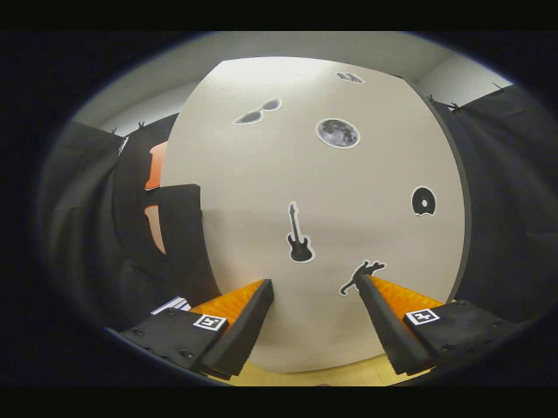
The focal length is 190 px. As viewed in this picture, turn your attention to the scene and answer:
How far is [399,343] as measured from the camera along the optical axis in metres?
0.05

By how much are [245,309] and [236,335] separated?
0.100ft

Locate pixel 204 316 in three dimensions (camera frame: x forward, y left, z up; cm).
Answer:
(8.0, 4.2, -6.3)

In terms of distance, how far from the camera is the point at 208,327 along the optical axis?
7.0cm

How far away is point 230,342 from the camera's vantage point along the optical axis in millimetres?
64

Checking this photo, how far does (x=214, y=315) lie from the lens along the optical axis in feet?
0.29

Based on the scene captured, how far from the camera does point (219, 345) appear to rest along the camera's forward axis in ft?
0.20

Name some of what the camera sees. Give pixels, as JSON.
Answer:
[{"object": "small dark figure sticker", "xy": [357, 276]}, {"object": "round black disc sticker", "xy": [424, 201]}, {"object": "guitar sticker", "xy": [296, 237]}, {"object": "moon sticker", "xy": [337, 132]}, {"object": "cabinet door", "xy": [261, 192]}]

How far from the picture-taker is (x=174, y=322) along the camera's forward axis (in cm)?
6.8

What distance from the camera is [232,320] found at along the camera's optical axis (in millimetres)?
86

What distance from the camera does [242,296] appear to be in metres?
0.12

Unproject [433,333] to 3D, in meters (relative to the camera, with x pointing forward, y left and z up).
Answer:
(0.042, -0.062, -0.061)
